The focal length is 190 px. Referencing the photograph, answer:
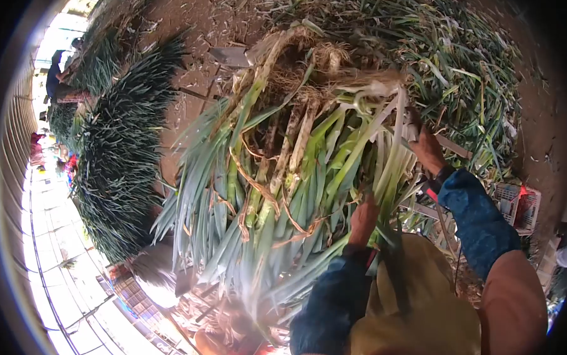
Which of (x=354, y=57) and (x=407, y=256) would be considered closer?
(x=407, y=256)

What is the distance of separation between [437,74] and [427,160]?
0.822 meters

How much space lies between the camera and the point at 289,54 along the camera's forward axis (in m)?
0.531

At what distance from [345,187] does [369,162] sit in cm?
15.7

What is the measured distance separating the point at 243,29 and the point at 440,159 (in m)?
1.511

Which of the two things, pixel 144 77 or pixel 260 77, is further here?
pixel 144 77

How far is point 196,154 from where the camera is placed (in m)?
0.546

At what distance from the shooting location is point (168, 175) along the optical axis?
1.500m

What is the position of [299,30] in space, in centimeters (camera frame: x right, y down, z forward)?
(4.5, -45.6, 47.2)

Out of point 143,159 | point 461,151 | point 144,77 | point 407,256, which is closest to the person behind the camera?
point 407,256

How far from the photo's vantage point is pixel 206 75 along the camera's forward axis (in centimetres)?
126.9

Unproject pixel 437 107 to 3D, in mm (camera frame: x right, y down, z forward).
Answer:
(904, -421, 816)

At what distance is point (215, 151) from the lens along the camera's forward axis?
532 millimetres

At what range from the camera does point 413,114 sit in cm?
40.4

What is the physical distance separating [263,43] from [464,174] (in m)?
0.652

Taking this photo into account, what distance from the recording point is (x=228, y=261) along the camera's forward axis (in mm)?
589

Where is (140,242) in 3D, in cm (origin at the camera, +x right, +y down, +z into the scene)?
(-128.4, 56.1, 130.3)

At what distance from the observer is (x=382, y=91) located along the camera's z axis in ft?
1.686

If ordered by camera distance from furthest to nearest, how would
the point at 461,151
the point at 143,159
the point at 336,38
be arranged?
the point at 143,159 → the point at 336,38 → the point at 461,151

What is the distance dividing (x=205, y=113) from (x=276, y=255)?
739 mm

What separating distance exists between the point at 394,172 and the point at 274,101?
450 mm

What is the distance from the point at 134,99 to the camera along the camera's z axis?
1074mm

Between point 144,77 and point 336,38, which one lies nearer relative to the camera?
point 336,38
